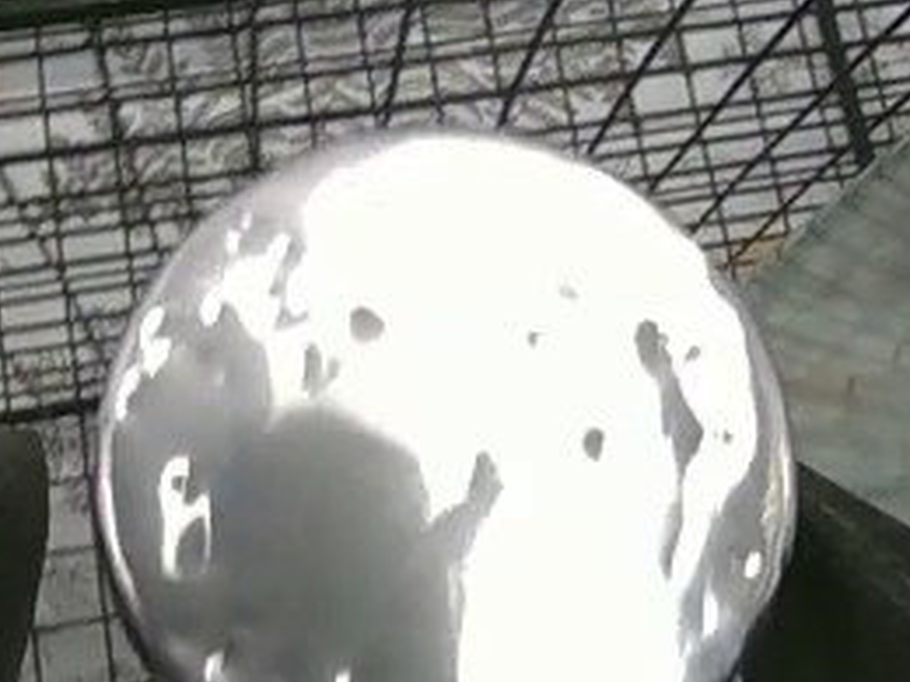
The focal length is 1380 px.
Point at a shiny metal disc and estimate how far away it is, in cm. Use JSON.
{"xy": [446, 477], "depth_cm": 10.8}
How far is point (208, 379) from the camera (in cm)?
10.9
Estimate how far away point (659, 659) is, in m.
0.105
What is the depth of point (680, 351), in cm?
11.2
